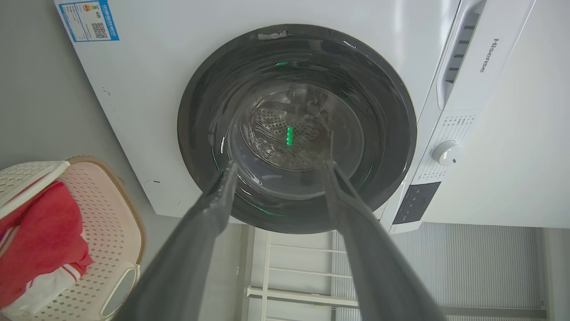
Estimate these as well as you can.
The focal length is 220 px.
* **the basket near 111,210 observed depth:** 46.0 cm
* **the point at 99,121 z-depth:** 54.3 cm
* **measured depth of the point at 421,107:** 43.1 cm
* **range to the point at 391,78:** 37.9 cm
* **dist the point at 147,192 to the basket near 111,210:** 21.8 cm
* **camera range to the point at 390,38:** 36.4 cm
